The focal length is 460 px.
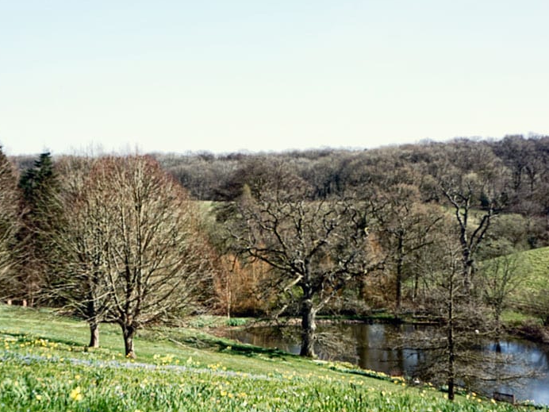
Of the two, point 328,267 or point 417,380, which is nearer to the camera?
point 417,380

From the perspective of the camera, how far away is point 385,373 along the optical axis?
30679mm

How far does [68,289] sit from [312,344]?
17.1 metres

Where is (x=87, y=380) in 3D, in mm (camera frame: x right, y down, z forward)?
(-2876, 2688, 6898)

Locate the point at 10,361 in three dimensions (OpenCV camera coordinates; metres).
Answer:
(-5.36, 3.16, 9.05)

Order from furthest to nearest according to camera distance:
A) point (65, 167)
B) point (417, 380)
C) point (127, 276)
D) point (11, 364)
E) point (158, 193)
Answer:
point (65, 167) → point (158, 193) → point (417, 380) → point (127, 276) → point (11, 364)

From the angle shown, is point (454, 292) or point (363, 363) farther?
point (363, 363)

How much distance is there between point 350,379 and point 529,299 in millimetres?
42362

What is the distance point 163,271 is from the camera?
2291 centimetres

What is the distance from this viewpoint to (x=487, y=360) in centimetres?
2225

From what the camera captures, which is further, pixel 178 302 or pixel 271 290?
pixel 271 290

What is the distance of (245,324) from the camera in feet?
160

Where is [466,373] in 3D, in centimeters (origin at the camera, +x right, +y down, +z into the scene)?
(858, 749, 2072)

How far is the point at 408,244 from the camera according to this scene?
64.9 metres

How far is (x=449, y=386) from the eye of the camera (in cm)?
1886

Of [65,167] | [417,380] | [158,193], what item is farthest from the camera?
[65,167]

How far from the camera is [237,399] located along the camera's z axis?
21.7ft

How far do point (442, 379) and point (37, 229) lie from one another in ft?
119

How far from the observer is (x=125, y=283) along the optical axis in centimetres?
2022

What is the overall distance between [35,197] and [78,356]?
40789mm

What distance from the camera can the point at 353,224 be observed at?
4310cm

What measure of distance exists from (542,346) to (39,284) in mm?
45911

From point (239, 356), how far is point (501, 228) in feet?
224
